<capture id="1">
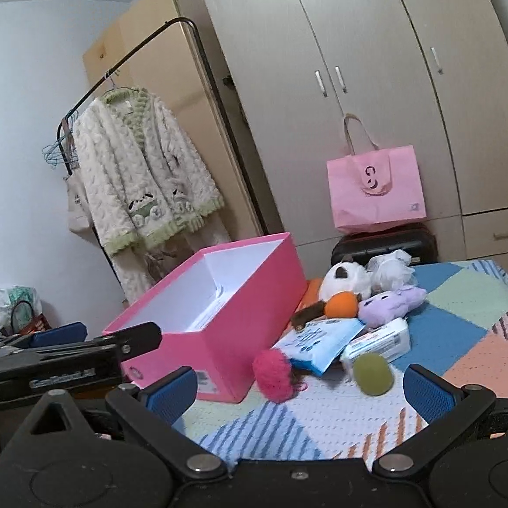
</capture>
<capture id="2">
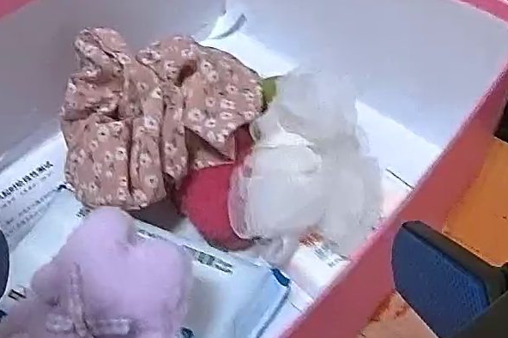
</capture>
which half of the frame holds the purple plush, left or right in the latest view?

left

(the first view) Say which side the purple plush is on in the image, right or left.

right

